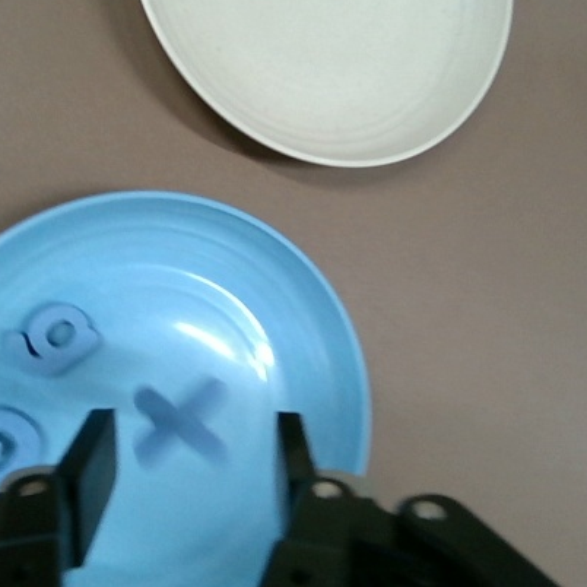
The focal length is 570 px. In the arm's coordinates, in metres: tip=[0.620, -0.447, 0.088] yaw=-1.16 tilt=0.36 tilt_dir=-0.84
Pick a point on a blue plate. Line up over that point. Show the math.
Blue plate: pixel (159, 307)
Where the gripper would land: (140, 393)
Error right in the image ≈ 0.009 m
Error up in the image ≈ 0.038 m
Image right, in the arm's axes = (cos(yaw), sin(yaw)) = (cos(-1.16), sin(-1.16)) = (0.399, -0.917)
Image up, in the arm's axes = (-sin(yaw), cos(yaw)) = (0.917, 0.399)
Move = error right × image right + error up × image up = 0.009 × (0.399, -0.917) + 0.038 × (0.917, 0.399) = (0.038, 0.007) m
Target = tip + move = (0.620, -0.447) + (0.038, 0.007) = (0.658, -0.440) m
Length of the move = √(0.038² + 0.007²) = 0.039 m
Lined up before the move (within 0.02 m)? 0.039 ≥ 0.02, so no
